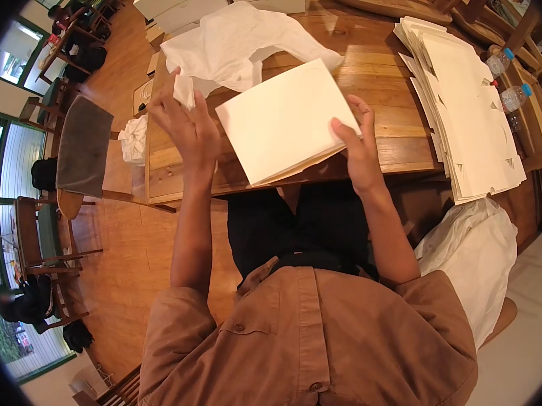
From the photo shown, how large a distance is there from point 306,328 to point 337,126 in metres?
0.26

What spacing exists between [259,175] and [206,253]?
0.17 metres

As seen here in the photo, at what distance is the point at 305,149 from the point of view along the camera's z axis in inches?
9.99

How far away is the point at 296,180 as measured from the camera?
344 mm

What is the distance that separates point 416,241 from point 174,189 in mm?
689

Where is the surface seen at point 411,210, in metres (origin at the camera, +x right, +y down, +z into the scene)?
(0.457, 0.025, 0.571)

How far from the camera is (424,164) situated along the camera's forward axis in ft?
1.02

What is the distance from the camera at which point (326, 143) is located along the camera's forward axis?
0.25 m

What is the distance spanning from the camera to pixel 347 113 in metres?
0.24

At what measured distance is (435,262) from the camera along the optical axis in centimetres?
37.9

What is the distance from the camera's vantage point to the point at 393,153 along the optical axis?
32.0cm

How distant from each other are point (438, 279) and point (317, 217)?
37.4 centimetres

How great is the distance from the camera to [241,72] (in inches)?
10.43

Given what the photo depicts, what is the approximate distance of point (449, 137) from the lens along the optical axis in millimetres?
266

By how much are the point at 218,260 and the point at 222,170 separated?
35.55 inches

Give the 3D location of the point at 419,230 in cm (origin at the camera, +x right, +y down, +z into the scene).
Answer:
(47.6, 9.2, 54.7)

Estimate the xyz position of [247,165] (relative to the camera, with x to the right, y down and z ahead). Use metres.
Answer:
(-0.030, -0.049, 0.268)

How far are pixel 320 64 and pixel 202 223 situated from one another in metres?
0.29
